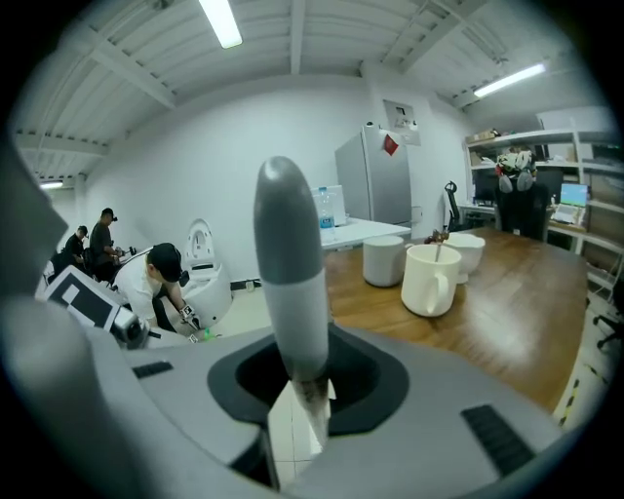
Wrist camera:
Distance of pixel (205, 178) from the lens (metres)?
The camera sees pixel (205, 178) at a depth of 1.422 metres.
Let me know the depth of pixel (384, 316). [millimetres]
From the viewpoint of this photo, pixel (384, 316) is 208 millimetres away.
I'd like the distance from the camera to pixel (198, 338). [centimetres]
The z-distance from the camera to pixel (198, 338) is 100.5 centimetres.
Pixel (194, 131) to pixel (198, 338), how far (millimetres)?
The vector from pixel (194, 131) to pixel (198, 338) has a length of 2304 millimetres.
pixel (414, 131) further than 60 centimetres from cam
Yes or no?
yes
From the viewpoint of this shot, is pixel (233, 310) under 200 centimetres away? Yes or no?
yes
